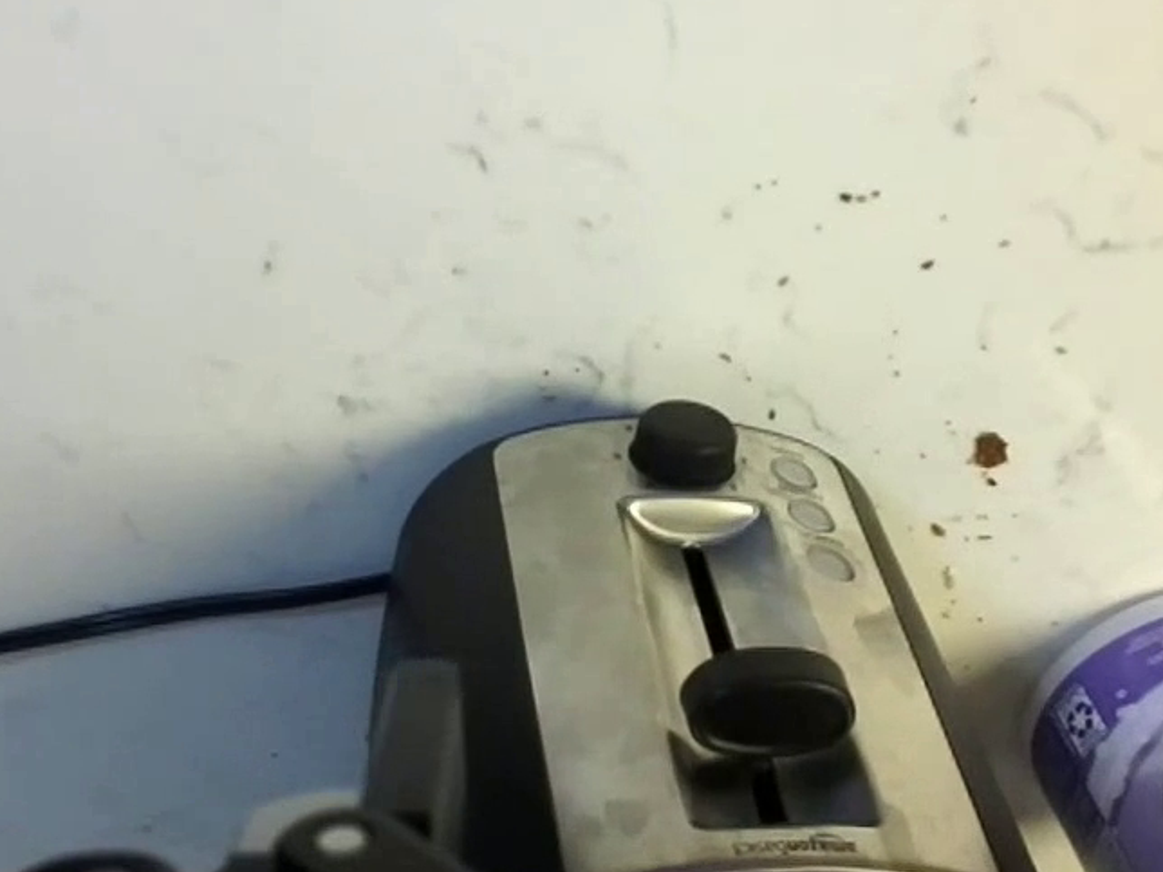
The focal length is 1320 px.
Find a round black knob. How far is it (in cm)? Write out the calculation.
Pixel: (685, 443)
Endpoints: (633, 441), (737, 448)
Apparent span = √((737 − 633)² + (448 − 441)²) = 104 px
Physical span ≈ 2.8 cm
Depth = focal length × physical span ÷ apparent span = 1320 × 2.8 ÷ 104 = 35.5 cm
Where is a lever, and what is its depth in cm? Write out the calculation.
Pixel: (772, 699)
Endpoints: (681, 702), (853, 702)
Apparent span = 853 − 681 = 172 px
Physical span ≈ 3.6 cm
Depth = focal length × physical span ÷ apparent span = 1320 × 3.6 ÷ 172 = 27.6 cm
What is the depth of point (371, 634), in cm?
43.7
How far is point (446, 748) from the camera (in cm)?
13.6
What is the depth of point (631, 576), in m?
0.321
